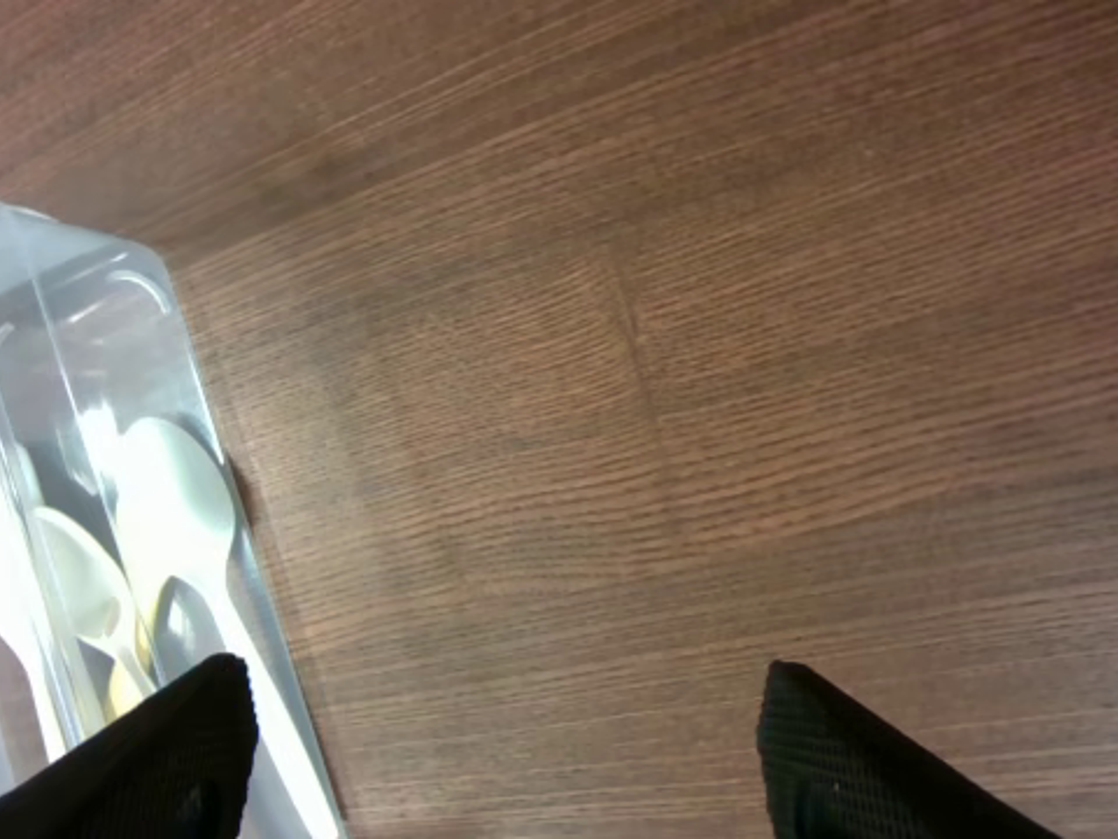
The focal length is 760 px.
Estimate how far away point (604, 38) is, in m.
0.230
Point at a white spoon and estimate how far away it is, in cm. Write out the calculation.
Position in the image: (96, 590)
Edge pixels: (69, 610), (126, 589)
Size in pixels = sqrt((126 - 69)**2 + (610 - 589)**2) = 61 px
Actual size ~ 2.4 cm
Distance = focal length * actual size / size in pixels = 760 * 2.4 / 61 = 29.9 cm
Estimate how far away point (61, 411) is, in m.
0.300
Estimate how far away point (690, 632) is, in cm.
23.5
